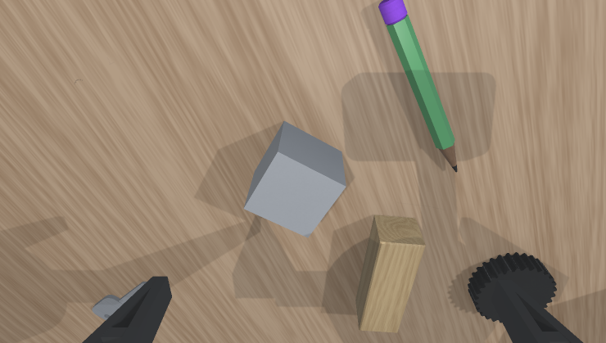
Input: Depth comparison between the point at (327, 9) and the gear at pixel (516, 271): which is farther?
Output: The gear at pixel (516, 271)
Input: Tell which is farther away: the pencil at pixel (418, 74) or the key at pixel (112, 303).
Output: The key
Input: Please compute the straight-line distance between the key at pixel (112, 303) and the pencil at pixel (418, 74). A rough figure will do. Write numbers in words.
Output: Twenty-five centimetres
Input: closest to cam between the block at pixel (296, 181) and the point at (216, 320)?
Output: The block at pixel (296, 181)
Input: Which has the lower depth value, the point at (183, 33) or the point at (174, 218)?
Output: The point at (183, 33)
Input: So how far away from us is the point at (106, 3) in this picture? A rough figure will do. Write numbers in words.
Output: Sixteen centimetres
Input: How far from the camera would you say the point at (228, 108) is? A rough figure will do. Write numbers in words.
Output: Nineteen centimetres
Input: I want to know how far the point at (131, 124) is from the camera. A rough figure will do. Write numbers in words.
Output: Nineteen centimetres
